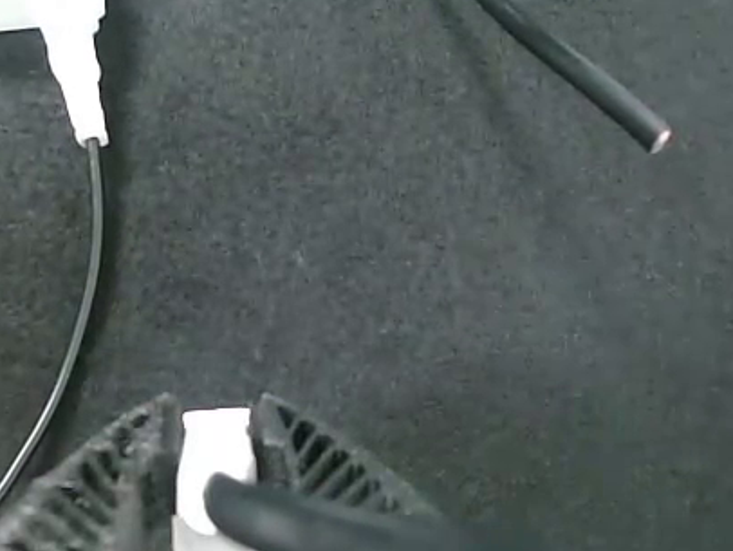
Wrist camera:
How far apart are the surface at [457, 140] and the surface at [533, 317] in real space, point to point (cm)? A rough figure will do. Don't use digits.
Five centimetres.
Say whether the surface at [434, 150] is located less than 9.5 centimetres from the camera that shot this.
No.
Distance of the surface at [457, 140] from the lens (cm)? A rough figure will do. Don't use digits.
Twenty-two centimetres.
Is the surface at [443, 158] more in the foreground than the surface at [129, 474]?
No.
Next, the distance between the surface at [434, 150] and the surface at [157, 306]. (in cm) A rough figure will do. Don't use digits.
Eight centimetres.
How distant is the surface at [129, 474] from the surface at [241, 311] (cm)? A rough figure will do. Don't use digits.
Nine centimetres.
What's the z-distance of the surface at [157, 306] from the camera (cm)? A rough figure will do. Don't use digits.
Nineteen centimetres.
